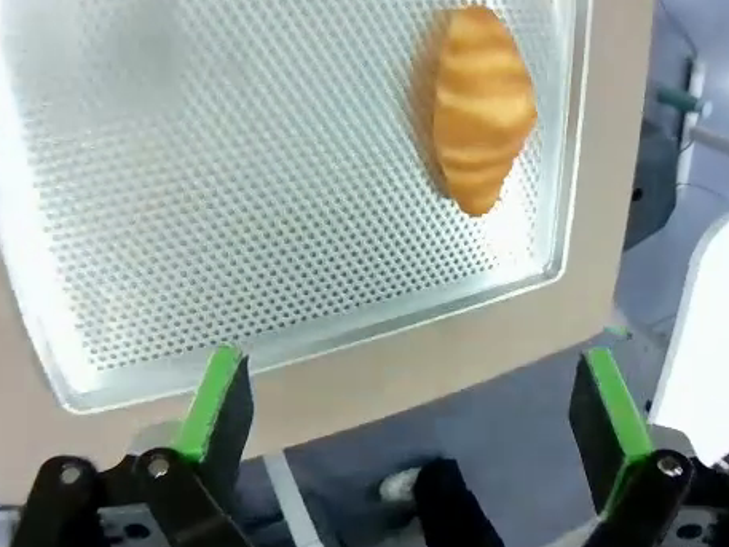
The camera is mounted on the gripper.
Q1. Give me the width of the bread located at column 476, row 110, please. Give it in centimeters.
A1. 6.5 cm

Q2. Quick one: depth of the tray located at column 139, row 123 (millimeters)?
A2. 299 mm

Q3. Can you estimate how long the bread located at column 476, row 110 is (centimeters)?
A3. 13.5 cm

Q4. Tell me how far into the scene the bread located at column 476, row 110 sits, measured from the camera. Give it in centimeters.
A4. 34.2 cm

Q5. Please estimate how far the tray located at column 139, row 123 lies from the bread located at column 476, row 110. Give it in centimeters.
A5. 19.7 cm

